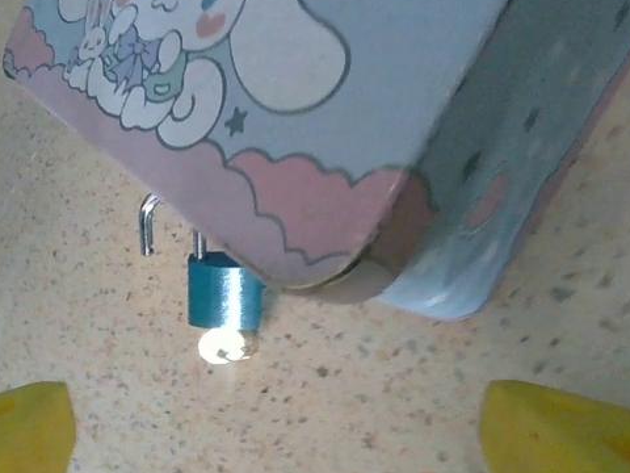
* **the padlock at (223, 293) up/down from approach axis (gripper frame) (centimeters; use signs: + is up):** -2.1
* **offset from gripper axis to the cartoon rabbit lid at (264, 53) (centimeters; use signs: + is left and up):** (0.2, 5.6)
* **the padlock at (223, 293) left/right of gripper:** left
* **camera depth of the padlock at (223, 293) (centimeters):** 16.2
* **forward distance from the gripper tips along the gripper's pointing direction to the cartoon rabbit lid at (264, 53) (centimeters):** 3.7
